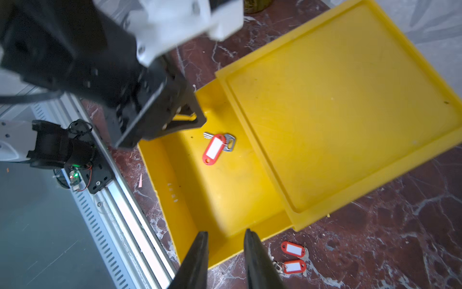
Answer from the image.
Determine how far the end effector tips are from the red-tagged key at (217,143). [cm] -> 17 cm
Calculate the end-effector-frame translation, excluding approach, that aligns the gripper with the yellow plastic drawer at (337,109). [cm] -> 12 cm to the right and 4 cm up
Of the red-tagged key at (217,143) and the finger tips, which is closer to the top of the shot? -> the red-tagged key at (217,143)
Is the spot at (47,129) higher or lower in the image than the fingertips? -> higher
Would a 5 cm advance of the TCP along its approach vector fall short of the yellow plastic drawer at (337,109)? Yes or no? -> yes
